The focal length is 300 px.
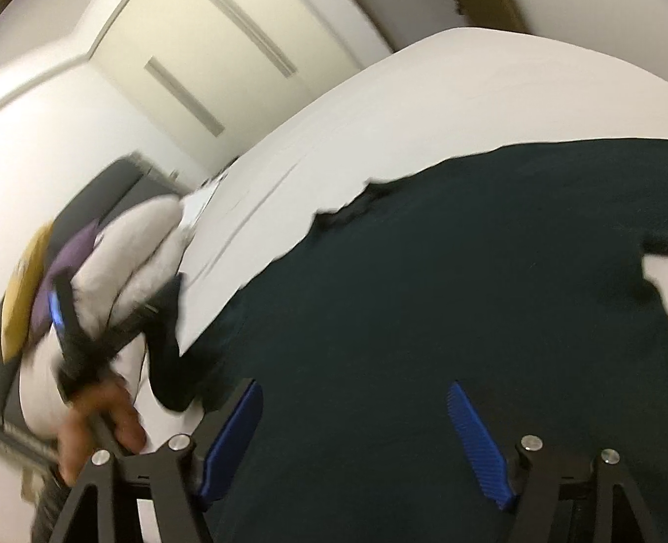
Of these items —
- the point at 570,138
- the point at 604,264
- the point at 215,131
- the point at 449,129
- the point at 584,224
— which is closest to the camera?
the point at 604,264

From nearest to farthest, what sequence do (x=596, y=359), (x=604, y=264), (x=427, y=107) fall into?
(x=596, y=359) < (x=604, y=264) < (x=427, y=107)

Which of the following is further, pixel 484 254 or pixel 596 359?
pixel 484 254

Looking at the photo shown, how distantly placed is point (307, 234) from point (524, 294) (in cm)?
30.5

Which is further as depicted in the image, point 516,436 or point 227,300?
point 227,300

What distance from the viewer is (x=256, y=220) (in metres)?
0.654

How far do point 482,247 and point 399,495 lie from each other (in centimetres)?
18.9

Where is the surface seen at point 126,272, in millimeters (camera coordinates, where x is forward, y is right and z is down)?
(752, -623, -13)

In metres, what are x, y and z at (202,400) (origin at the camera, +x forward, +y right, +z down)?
(0.343, -0.174, 0.163)

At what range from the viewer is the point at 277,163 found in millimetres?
886

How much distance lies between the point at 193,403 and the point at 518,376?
411 millimetres

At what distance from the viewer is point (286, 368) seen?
0.278 meters

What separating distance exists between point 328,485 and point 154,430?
424 millimetres

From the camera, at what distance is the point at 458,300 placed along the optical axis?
208mm

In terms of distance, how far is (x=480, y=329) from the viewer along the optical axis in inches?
7.26

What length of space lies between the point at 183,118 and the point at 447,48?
89.37 inches

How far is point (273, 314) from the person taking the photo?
351 millimetres

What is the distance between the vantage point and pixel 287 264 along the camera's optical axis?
40.8 cm

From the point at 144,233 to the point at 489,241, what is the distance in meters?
0.981

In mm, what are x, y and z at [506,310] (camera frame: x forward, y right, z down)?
(180, 117, 25)

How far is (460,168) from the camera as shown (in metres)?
0.296

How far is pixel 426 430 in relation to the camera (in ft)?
0.535

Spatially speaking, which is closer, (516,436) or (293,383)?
(516,436)
